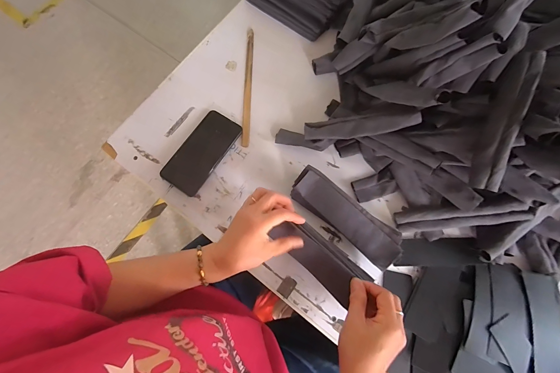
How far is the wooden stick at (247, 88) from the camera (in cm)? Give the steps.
Opposite edges: (250, 28), (245, 147)
Actual size ≈ 24.5 cm
Size in the image = √((250 − 245)² + (147 − 28)²) = 119 px
Focal length ≈ 270 px
Depth = focal length × actual size / size in the image = 270 × 24.5 / 119 = 55.6 cm
